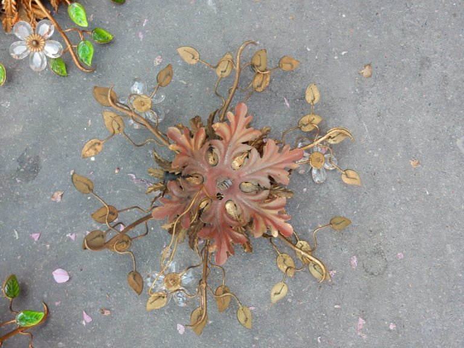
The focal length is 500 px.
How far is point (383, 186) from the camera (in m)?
0.88
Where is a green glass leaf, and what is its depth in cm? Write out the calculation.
Position in the image: (29, 318)
Edges: (16, 320), (45, 314)
Apparent size = √((45 − 16)² + (320 − 314)²) = 30 px
Actual size ≈ 4.8 cm
Depth = focal length × actual size ÷ apparent size = 500 × 4.8 ÷ 30 = 80.0 cm
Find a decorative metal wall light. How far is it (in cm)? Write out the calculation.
Position in the image: (217, 186)
Edges: (147, 309), (289, 58)
Apparent size = √((289 − 147)² + (309 − 58)²) = 288 px
Actual size ≈ 41.8 cm
Depth = focal length × actual size ÷ apparent size = 500 × 41.8 ÷ 288 = 72.6 cm
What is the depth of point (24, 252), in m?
0.88
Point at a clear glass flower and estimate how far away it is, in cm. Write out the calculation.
Position in the image: (35, 43)
Edges: (12, 28), (57, 57)
Apparent size = √((57 − 12)² + (57 − 28)²) = 54 px
Actual size ≈ 8.9 cm
Depth = focal length × actual size ÷ apparent size = 500 × 8.9 ÷ 54 = 82.4 cm
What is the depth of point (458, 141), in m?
0.88
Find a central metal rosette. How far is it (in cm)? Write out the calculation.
Position in the image: (228, 183)
Edges: (226, 259), (228, 113)
Apparent size = √((228 − 226)² + (259 − 113)²) = 146 px
Actual size ≈ 19.8 cm
Depth = focal length × actual size ÷ apparent size = 500 × 19.8 ÷ 146 = 67.8 cm
